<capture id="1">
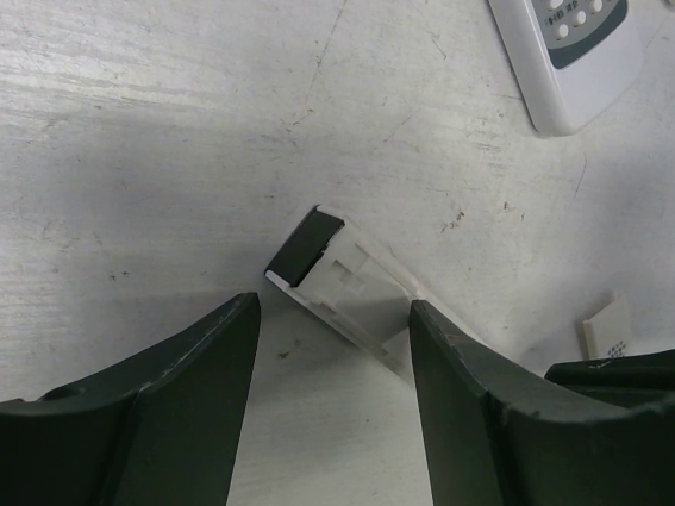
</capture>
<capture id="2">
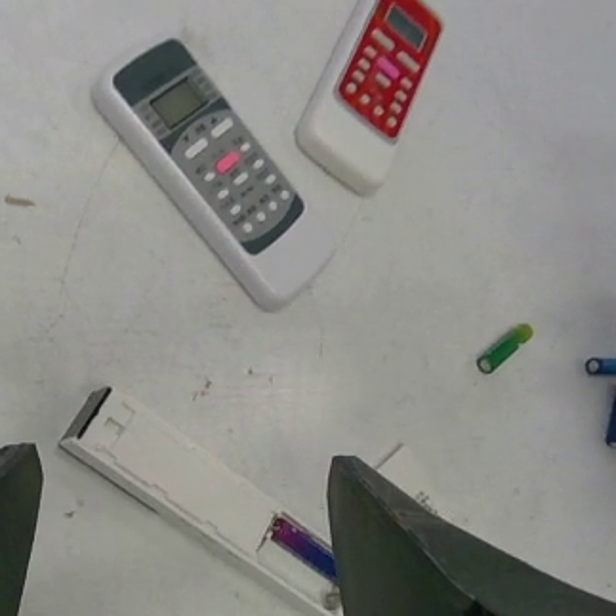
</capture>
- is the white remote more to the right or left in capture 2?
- left
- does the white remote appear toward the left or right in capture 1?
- right
